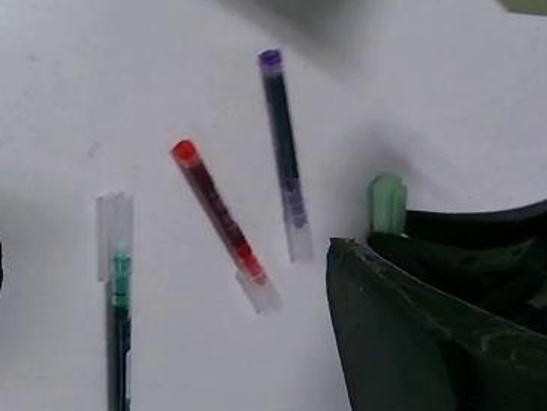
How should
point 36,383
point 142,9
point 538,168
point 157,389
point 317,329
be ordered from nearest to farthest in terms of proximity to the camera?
1. point 142,9
2. point 36,383
3. point 157,389
4. point 317,329
5. point 538,168

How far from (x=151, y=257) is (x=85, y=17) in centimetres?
12.3

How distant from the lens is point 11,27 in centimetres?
20.3

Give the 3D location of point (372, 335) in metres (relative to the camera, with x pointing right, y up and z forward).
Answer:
(0.019, -0.025, 0.118)

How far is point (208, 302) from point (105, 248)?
8.6 centimetres

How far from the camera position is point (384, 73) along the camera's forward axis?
388mm

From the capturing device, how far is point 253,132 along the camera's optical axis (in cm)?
31.6

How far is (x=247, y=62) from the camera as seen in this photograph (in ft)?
0.973

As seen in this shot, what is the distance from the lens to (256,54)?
0.982 feet

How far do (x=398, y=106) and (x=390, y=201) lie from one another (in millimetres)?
66

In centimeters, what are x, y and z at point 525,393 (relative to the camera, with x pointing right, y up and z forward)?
(2.7, -2.0, 6.8)

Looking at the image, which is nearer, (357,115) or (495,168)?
(357,115)

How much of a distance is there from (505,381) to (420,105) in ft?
1.245

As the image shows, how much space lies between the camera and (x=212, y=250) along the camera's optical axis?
32.3cm

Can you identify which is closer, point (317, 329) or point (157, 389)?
point (157, 389)

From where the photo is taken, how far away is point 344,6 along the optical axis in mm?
337

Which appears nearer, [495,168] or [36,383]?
[36,383]

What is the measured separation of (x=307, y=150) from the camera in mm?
356

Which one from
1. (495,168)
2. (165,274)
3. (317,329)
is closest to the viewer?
(165,274)

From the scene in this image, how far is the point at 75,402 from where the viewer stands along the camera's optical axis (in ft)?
0.939

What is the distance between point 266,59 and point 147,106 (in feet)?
0.244

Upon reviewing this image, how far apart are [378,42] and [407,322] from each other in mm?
301

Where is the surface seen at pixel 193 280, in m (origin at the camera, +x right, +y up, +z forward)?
(-0.044, -0.041, 0.320)
